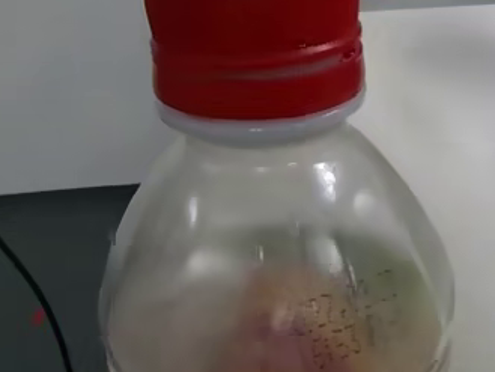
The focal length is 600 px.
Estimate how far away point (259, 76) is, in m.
0.076
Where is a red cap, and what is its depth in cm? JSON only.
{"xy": [274, 17], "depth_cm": 7.3}
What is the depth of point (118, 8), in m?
1.665
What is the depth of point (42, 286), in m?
1.600
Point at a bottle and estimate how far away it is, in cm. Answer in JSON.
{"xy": [277, 332], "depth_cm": 8.9}
